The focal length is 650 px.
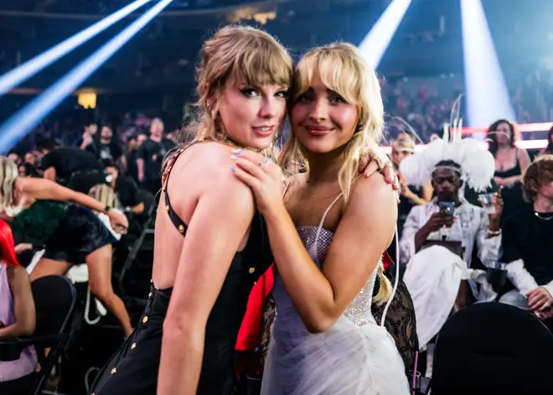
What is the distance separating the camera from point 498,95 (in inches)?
407

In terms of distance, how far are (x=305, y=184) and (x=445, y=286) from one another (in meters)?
2.68

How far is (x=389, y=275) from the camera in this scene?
2.30 m

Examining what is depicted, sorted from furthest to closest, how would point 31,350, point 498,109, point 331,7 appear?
point 331,7
point 498,109
point 31,350

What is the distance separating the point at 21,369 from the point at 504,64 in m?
9.83

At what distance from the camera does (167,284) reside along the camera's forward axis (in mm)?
1333

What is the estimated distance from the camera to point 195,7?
17047 millimetres

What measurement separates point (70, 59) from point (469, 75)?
10420 mm

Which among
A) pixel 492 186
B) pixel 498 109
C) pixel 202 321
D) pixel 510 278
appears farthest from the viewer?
pixel 498 109

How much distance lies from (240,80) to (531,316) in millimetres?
1407

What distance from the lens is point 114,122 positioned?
1545 centimetres

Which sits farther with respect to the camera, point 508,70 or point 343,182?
point 508,70

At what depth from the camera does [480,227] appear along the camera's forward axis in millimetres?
4473

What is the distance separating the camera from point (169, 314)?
121 centimetres

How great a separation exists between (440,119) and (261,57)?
32.0 ft

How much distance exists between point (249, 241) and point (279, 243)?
0.06 metres

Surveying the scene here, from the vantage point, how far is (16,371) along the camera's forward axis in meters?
2.91

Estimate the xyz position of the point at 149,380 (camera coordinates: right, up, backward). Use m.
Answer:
(-0.26, -0.37, -1.30)

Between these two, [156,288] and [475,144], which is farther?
[475,144]

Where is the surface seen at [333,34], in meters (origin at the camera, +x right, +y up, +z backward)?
(1.21, 3.47, -13.86)

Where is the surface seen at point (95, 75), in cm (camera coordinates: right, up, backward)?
(-473, 316, -1689)

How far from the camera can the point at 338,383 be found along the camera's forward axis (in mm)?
1543

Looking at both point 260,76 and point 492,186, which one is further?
point 492,186
